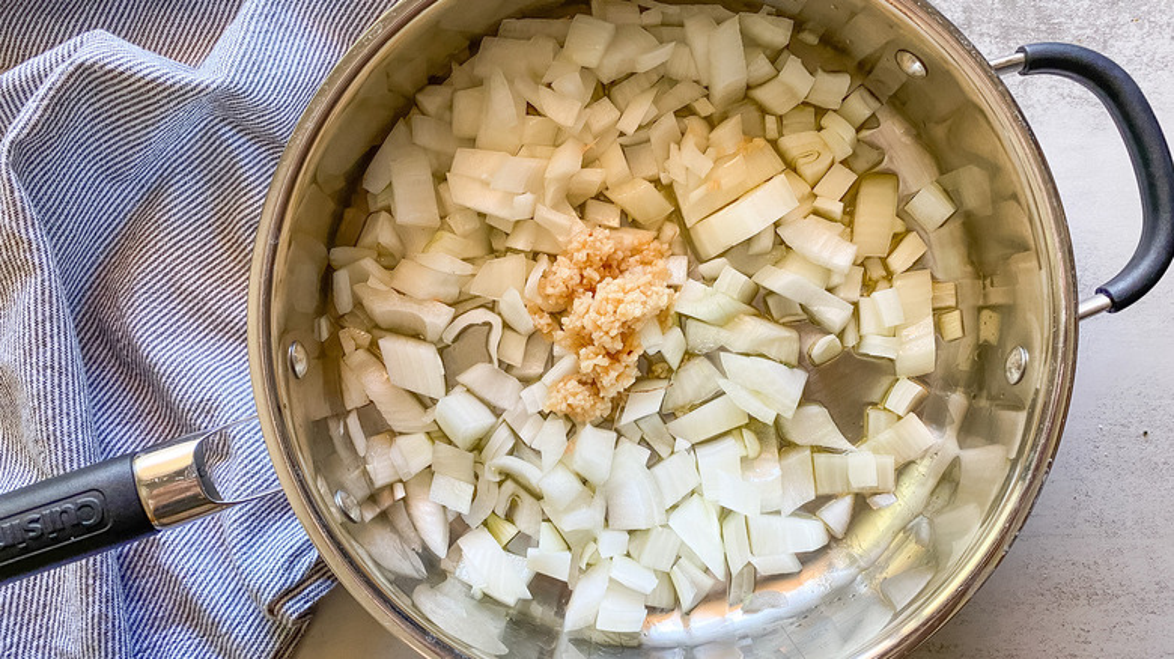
Q: How far does the camera sit from the point at (596, 208)?
A: Roughly 18.2 inches from the viewpoint.
Q: distance camera the diced onion piece @ (744, 217)
A: Around 17.7 inches.
Q: Check whether the distance from the camera to the minced garlic is below 36 inches.
A: Yes.
Q: what is distance of the point at (265, 32) to the camera
A: Roughly 17.5 inches.
Q: Find the distance between the point at (526, 402) and the camera.
A: 18.0 inches from the camera.
